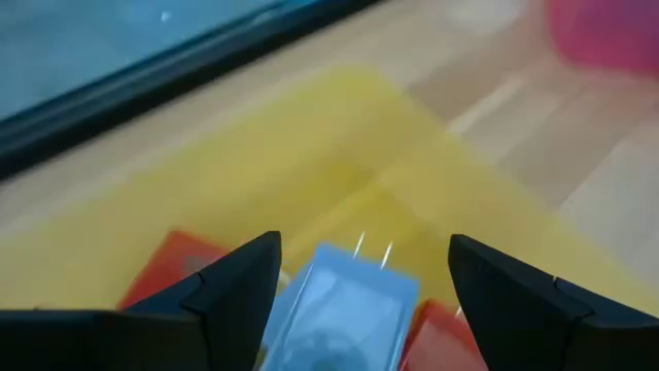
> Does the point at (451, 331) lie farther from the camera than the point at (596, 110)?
no
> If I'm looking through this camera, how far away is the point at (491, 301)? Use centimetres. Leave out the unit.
8.1
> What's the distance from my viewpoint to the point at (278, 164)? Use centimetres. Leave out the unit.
22.5
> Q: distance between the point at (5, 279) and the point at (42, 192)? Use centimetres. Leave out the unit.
5.6
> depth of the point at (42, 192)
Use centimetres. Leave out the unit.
20.8
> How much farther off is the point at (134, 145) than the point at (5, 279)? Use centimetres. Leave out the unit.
5.0
